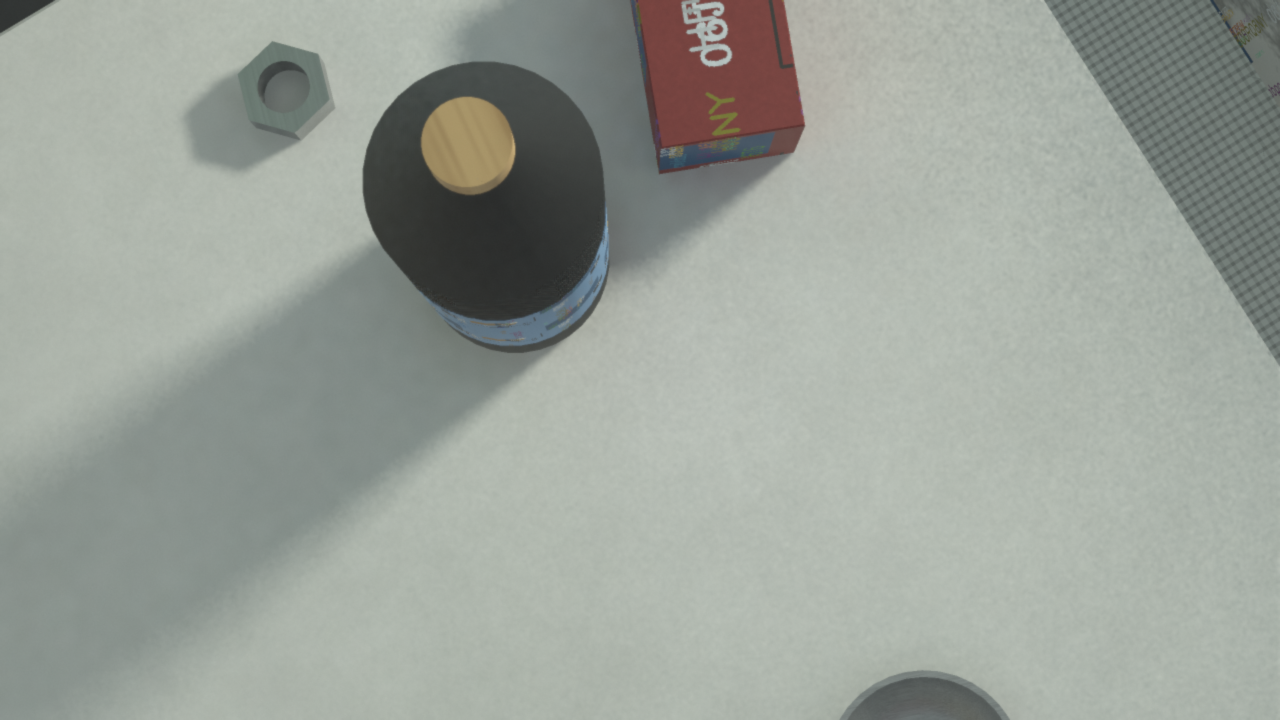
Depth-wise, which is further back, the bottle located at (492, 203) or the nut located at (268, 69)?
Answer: The nut
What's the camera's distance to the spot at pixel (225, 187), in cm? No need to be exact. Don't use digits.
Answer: One hundred four centimetres
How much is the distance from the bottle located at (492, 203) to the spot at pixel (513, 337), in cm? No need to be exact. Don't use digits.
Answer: Twenty centimetres
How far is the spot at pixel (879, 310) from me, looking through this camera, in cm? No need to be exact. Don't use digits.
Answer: One hundred four centimetres
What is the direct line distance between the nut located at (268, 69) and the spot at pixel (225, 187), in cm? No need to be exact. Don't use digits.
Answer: Six centimetres
